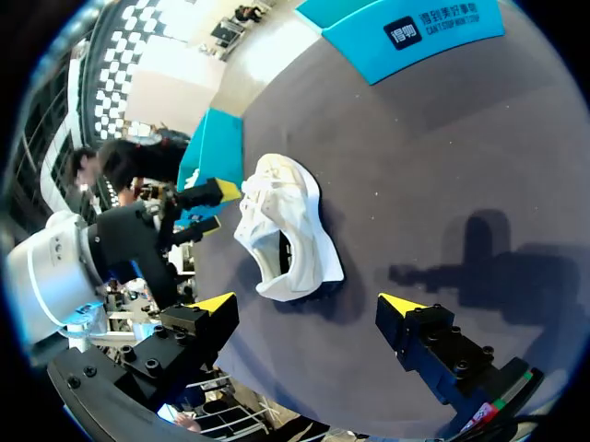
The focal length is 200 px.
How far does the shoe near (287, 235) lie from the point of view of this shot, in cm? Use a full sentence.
Relative to the camera, the shoe near (287, 235) sits at a depth of 25.5 centimetres.
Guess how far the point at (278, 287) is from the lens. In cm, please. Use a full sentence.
The distance from the camera to the point at (278, 287) is 22.9 centimetres.
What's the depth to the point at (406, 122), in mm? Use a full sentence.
The point at (406, 122) is at a depth of 230 millimetres.
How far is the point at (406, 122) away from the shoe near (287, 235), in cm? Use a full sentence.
As the crow flies, the point at (406, 122) to the shoe near (287, 235) is 23.9 centimetres.
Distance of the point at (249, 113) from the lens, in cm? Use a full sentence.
In this image, the depth of the point at (249, 113) is roughly 57.2 centimetres.
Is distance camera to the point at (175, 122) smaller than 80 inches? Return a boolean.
False
